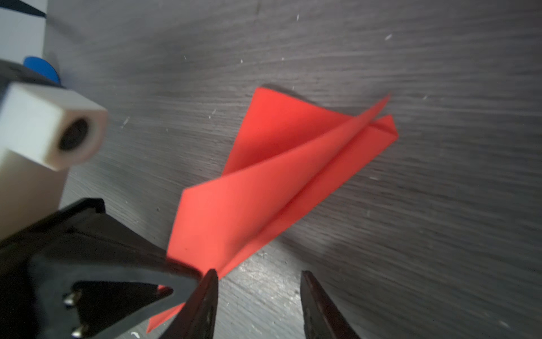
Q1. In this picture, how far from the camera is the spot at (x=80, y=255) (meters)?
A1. 0.100

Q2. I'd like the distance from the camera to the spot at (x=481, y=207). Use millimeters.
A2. 74

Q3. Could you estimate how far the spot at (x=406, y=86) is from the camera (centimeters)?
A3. 8.7

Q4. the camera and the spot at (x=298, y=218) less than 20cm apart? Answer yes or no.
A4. yes

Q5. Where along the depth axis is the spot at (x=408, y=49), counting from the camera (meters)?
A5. 0.087

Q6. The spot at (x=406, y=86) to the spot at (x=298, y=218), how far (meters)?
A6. 0.080

